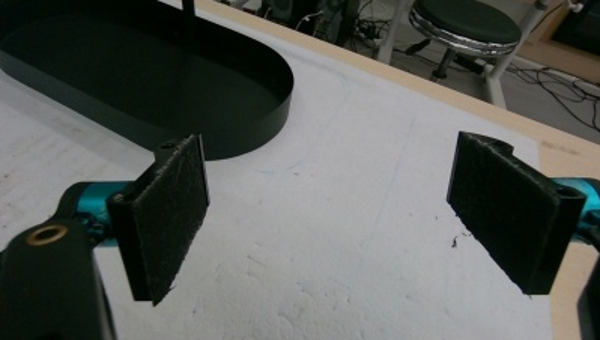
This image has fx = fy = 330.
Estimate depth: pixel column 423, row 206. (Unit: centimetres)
Roughly 25.1 cm
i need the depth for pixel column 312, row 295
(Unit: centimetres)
Roughly 19.1 cm
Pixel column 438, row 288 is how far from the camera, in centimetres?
Roughly 20.5 cm
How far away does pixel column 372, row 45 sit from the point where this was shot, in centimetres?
Roughly 185.1 cm
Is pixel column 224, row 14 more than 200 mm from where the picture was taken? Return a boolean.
True
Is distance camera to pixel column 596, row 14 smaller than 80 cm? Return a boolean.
False
